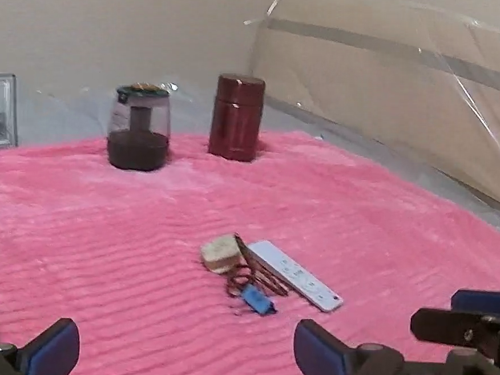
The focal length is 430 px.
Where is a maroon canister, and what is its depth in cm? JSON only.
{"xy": [236, 123], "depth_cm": 91.1}
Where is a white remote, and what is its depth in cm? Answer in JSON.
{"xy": [294, 274], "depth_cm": 52.6}
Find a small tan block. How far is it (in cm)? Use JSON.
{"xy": [220, 253], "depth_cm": 53.0}
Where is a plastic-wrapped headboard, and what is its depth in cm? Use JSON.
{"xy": [456, 100], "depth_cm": 103.3}
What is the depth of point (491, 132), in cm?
94.7
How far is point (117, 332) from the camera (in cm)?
41.5
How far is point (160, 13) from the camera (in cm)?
148.6
